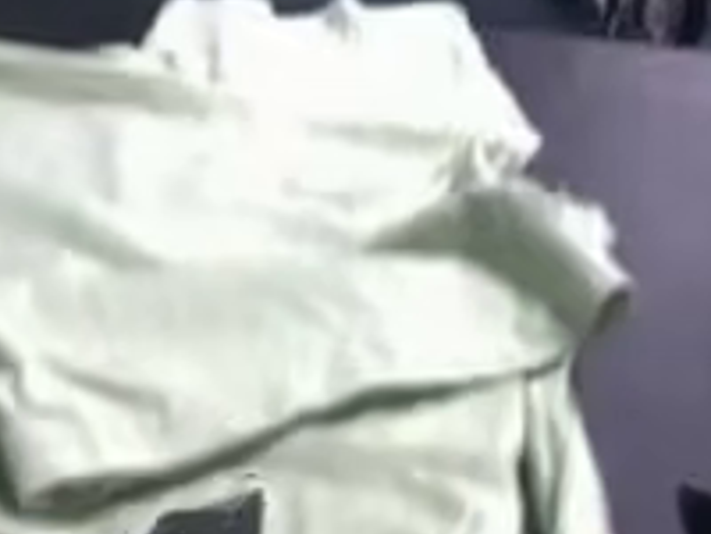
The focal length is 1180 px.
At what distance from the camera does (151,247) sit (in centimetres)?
37.8

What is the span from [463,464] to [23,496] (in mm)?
105

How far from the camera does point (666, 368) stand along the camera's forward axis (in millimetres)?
351

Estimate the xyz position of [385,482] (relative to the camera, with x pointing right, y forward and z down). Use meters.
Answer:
(0.008, 0.286, 0.052)

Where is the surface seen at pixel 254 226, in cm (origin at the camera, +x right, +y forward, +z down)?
(-3.4, 40.1, -1.4)

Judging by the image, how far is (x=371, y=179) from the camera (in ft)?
1.447

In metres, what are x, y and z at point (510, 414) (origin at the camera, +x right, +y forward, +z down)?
(0.042, 0.313, 0.039)

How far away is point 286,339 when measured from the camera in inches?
13.17

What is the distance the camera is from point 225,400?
0.307m

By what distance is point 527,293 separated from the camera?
0.360 meters

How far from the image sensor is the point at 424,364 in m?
0.325

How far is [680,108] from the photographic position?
52.4 centimetres

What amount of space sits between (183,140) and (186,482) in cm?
20.4

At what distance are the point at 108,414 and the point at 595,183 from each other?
233 millimetres

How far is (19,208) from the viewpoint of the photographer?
39.9 centimetres
